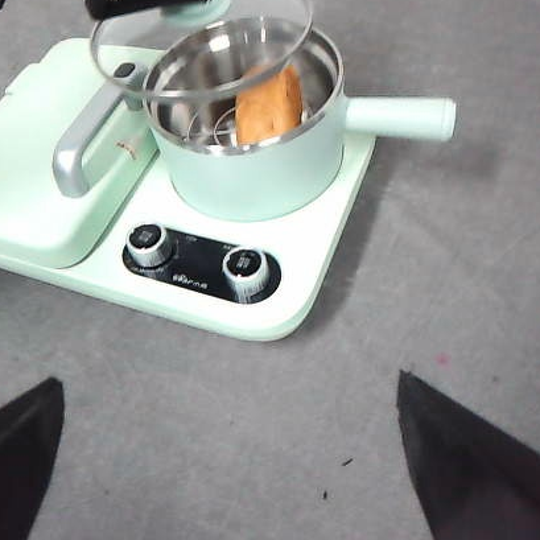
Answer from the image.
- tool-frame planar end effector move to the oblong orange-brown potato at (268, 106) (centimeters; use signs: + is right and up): [+3, +1]
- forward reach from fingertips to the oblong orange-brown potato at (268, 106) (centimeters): 36
